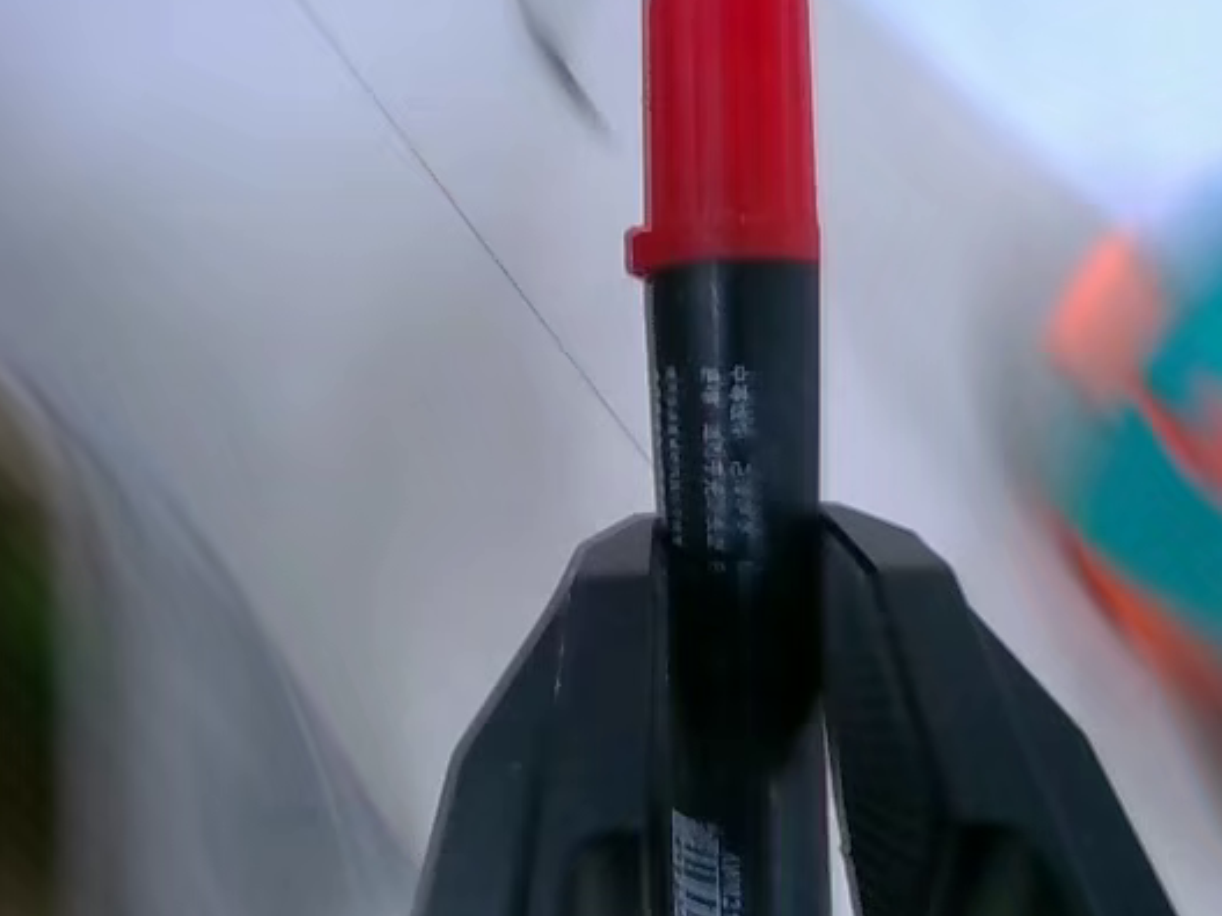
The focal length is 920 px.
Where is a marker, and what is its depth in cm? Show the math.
Position in the image: (726, 256)
Edge pixels: (657, 474), (817, 472)
Span in pixels = sqrt((817 - 657)^2 + (474 - 472)^2) = 160 px
True span ≈ 1.6 cm
Distance from the camera = focal length * true span / span in pixels = 920 * 1.6 / 160 = 9.2 cm
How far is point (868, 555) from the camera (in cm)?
8.1
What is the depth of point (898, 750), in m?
0.066
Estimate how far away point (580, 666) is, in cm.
6.9
